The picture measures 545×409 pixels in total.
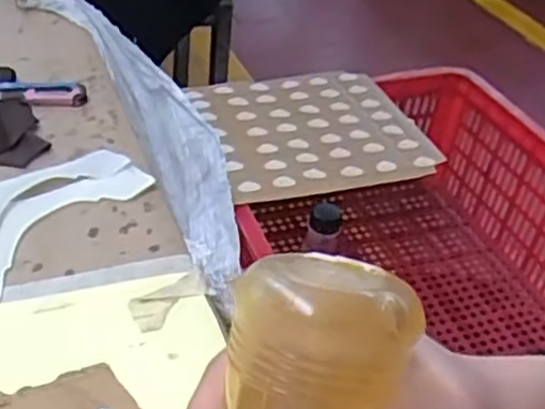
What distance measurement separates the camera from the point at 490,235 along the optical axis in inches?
41.37

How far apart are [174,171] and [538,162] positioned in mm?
472

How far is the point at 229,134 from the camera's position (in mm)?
891

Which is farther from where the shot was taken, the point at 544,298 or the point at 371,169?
the point at 544,298

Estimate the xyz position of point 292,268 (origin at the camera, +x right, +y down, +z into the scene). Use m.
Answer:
(0.005, 0.017, 0.208)

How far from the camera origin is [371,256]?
40.57 inches

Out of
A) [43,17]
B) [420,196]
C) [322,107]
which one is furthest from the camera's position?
[420,196]

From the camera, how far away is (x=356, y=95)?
995 mm

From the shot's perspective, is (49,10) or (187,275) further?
(49,10)

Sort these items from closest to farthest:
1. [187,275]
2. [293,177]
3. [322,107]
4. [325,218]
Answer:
1. [187,275]
2. [325,218]
3. [293,177]
4. [322,107]

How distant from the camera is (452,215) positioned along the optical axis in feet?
3.615

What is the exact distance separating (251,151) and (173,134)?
0.167 meters

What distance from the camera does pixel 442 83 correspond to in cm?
107.2

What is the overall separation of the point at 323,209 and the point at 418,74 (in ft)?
1.290

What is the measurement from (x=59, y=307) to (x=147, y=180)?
0.110 metres

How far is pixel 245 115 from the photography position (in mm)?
934

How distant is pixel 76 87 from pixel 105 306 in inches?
7.97

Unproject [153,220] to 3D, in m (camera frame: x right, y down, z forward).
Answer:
(-0.069, 0.009, 0.438)

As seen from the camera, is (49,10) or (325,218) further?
(325,218)

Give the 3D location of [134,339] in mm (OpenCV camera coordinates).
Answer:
(-68, 66, 369)

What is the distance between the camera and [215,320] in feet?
1.268

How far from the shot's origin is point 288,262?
21.0 centimetres

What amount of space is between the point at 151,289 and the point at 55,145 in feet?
0.481
